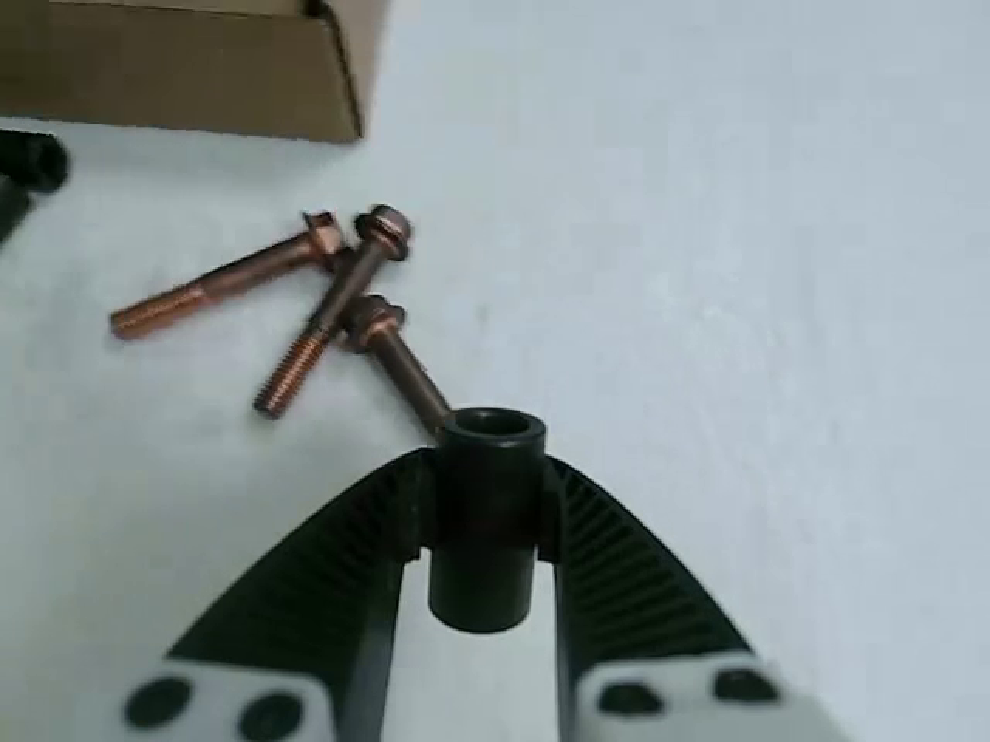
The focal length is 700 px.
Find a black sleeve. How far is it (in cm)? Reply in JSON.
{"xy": [484, 526], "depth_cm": 12.6}
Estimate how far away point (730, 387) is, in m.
0.216
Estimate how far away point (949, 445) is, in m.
0.211
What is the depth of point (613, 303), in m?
0.227
